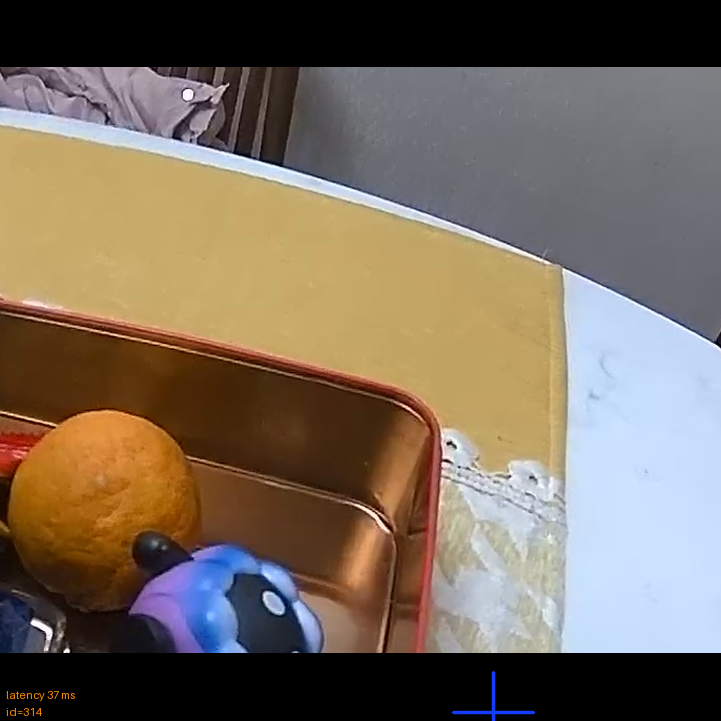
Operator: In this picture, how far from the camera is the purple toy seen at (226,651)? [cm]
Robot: About 15.4 cm.
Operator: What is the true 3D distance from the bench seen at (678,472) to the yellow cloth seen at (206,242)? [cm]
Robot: They're about 24.6 cm apart.
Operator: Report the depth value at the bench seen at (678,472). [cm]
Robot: Its depth is about 33.3 cm.
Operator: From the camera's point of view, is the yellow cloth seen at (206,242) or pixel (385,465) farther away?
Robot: The yellow cloth seen at (206,242) is deeper.
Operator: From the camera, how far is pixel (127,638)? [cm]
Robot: 15.9 cm.
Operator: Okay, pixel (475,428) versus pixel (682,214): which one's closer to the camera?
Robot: Looks like pixel (475,428).
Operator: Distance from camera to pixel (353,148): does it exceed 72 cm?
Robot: yep
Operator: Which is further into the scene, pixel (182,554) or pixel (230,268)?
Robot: Pixel (230,268) is further away.
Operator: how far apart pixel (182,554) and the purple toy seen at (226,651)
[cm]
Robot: Roughly 3.0 cm.
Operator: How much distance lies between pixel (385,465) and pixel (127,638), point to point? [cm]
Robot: I'd say 10.2 cm.
